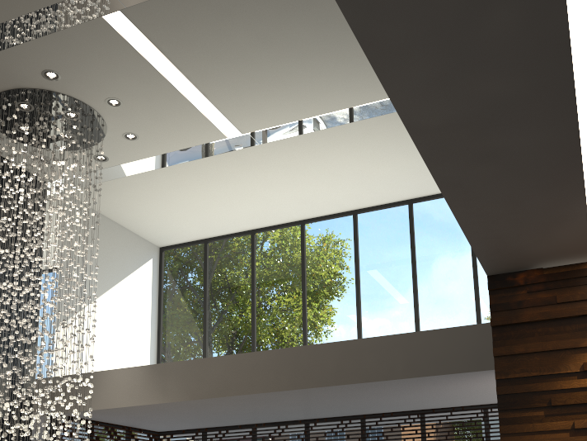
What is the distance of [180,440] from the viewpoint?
423 inches

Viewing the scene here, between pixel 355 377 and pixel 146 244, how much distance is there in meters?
5.53

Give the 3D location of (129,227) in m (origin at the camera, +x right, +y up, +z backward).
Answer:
(-2.57, -0.14, -11.54)

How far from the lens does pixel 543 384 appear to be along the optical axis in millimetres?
3979

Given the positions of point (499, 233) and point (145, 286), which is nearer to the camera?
point (499, 233)

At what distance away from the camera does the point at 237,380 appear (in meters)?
8.17

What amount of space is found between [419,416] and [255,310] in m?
3.15

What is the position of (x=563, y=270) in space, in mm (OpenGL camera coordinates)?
(1612, -290, -4200)

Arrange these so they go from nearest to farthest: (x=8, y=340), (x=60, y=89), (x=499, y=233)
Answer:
1. (x=499, y=233)
2. (x=60, y=89)
3. (x=8, y=340)

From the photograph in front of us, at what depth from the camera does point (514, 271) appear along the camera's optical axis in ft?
14.1

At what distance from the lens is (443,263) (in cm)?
1012

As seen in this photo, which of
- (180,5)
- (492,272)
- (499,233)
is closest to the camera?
(499,233)

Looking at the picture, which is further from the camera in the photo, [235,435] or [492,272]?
[235,435]

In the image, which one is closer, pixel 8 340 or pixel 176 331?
pixel 8 340

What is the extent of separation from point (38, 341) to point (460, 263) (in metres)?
5.79

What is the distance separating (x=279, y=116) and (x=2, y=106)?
10.1 ft

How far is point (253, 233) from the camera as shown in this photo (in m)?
11.6

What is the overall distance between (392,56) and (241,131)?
663 centimetres

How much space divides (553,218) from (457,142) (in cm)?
98

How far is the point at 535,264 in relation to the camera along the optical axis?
4.20m

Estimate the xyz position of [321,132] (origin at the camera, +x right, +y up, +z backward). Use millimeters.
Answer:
(353, 1031, -8996)

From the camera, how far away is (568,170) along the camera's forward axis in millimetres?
3131

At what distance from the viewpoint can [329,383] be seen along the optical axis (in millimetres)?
7678
